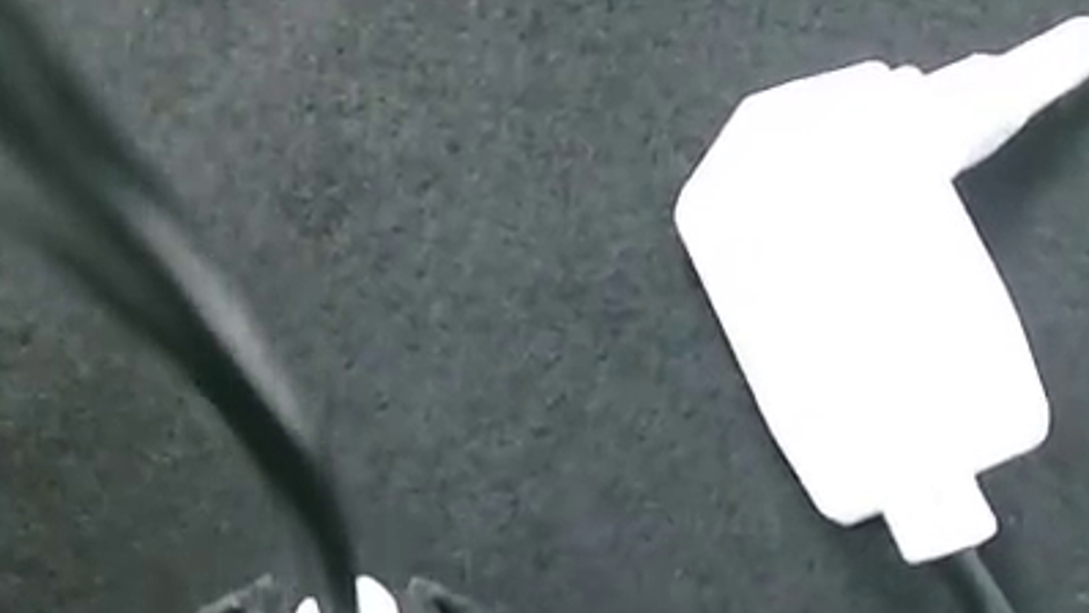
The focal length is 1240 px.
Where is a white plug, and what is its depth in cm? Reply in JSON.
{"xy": [844, 264], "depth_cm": 13.8}
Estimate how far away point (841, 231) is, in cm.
13.8
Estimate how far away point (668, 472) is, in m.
0.159
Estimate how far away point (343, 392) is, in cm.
16.3
